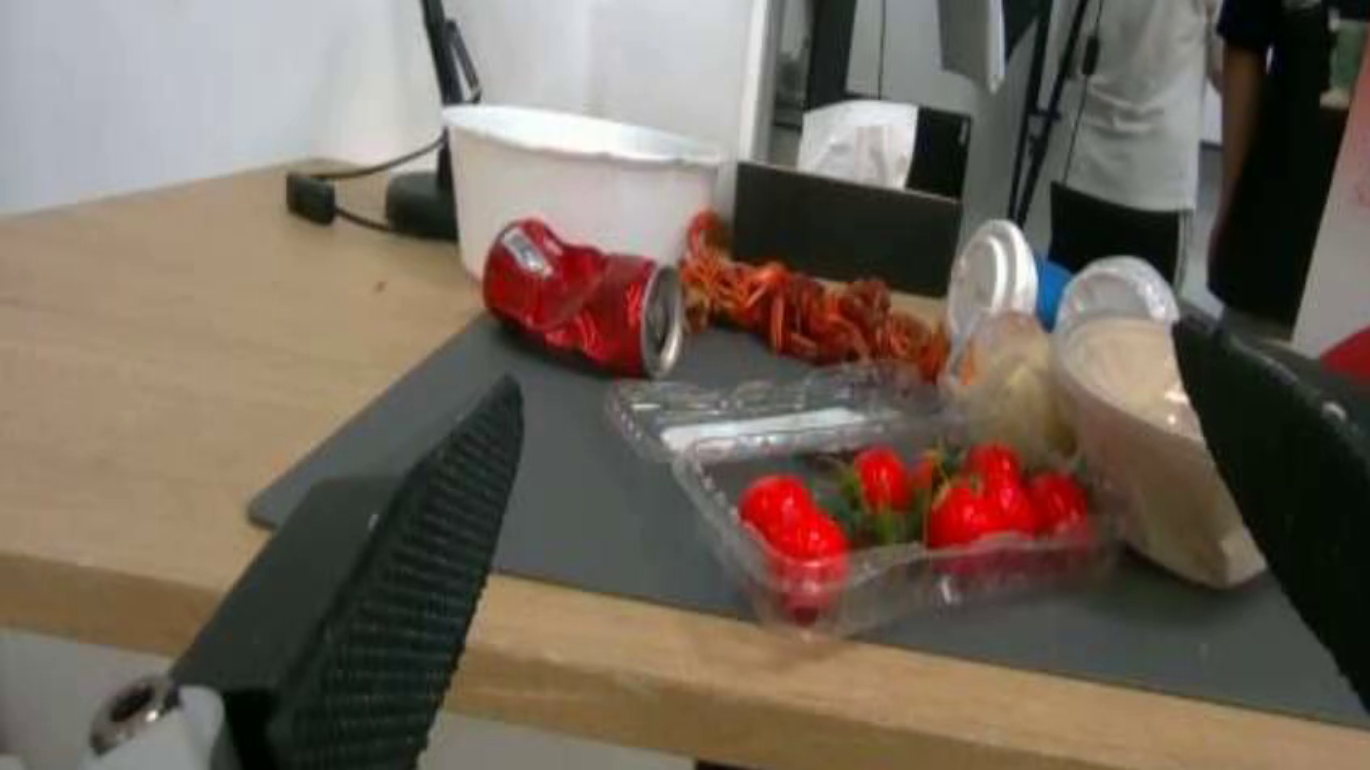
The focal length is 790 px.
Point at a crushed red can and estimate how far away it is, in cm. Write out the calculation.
Pixel: (607, 308)
Edge pixels: (485, 264), (683, 335)
Span in pixels = √((683 - 485)² + (335 - 264)²) = 210 px
Physical span ≈ 12.8 cm
Depth = focal length · physical span / span in pixels = 790 · 12.8 / 210 = 48.2 cm
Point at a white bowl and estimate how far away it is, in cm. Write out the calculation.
Pixel: (617, 186)
Edge pixels: (456, 193), (717, 173)
Span in pixels = √((717 - 456)² + (193 - 173)²) = 262 px
Physical span ≈ 18.7 cm
Depth = focal length · physical span / span in pixels = 790 · 18.7 / 262 = 56.4 cm
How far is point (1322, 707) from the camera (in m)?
0.285
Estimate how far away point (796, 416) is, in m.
0.447
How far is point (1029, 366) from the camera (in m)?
0.418
